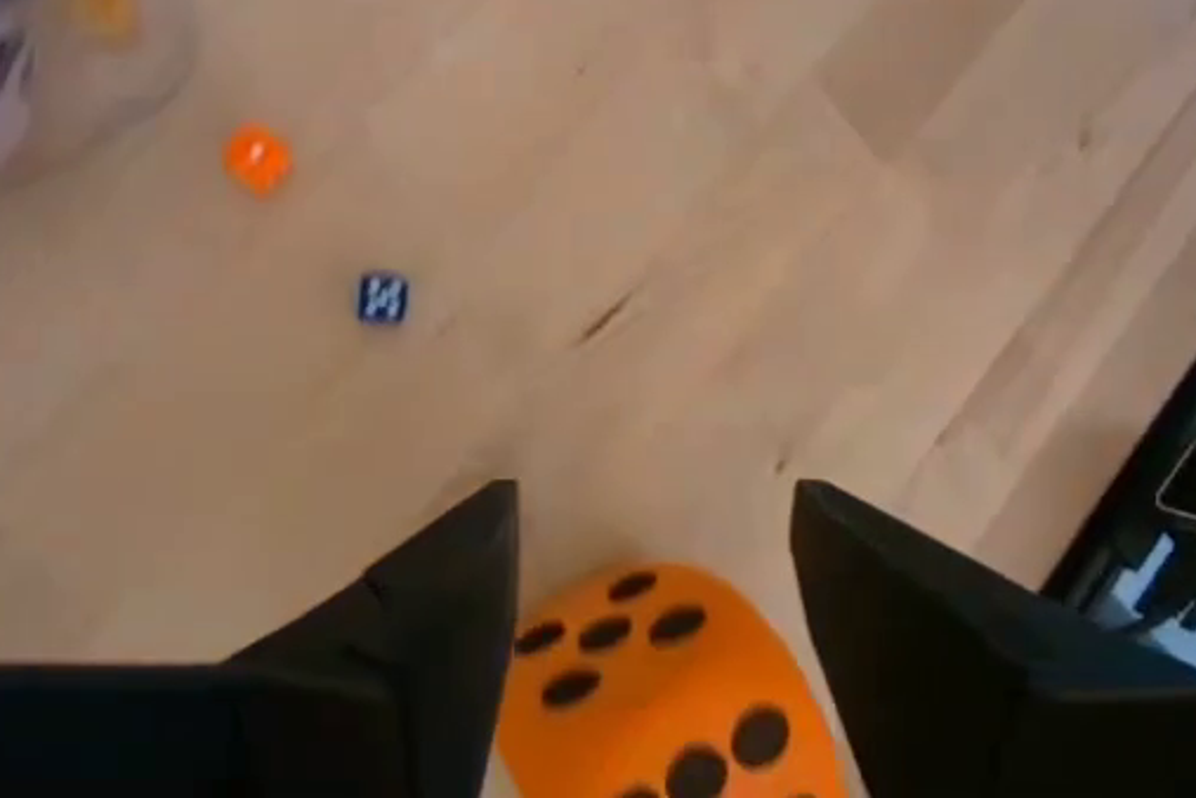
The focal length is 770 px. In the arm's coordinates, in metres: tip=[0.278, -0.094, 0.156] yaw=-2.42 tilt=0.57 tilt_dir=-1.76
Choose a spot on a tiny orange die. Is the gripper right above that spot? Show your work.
Tiny orange die: pixel (253, 159)
Spot straight below the gripper: (397, 435)
Error right in the image ~ -0.043 m
Error up in the image ~ 0.084 m
Image right, in the arm's axes = (cos(yaw), sin(yaw)) = (cos(-2.42), sin(-2.42)) = (-0.751, -0.661)
Image up, in the arm's axes = (-sin(yaw), cos(yaw)) = (0.661, -0.751)
Move = error right * image right + error up * image up = -0.043 * (-0.751, -0.661) + 0.084 * (0.661, -0.751) = (0.088, -0.035) m
New position = tip + move = (0.278, -0.094) + (0.088, -0.035) = (0.366, -0.129) m
Distance to move = sqrt(0.088**2 + (-0.035)**2) = 0.095 m
Lined up (within 0.02 m)? 0.095 >= 0.02, so no
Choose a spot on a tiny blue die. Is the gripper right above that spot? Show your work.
Tiny blue die: pixel (383, 298)
Spot straight below the gripper: (397, 435)
Error right in the image ~ -0.006 m
Error up in the image ~ 0.044 m
Image right, in the arm's axes = (cos(yaw), sin(yaw)) = (cos(-2.42), sin(-2.42)) = (-0.751, -0.661)
Image up, in the arm's axes = (-sin(yaw), cos(yaw)) = (0.661, -0.751)
Move = error right * image right + error up * image up = -0.006 * (-0.751, -0.661) + 0.044 * (0.661, -0.751) = (0.034, -0.029) m
New position = tip + move = (0.278, -0.094) + (0.034, -0.029) = (0.312, -0.123) m
Distance to move = sqrt(0.034**2 + (-0.029)**2) = 0.045 m
Lined up (within 0.02 m)? 0.045 >= 0.02, so no
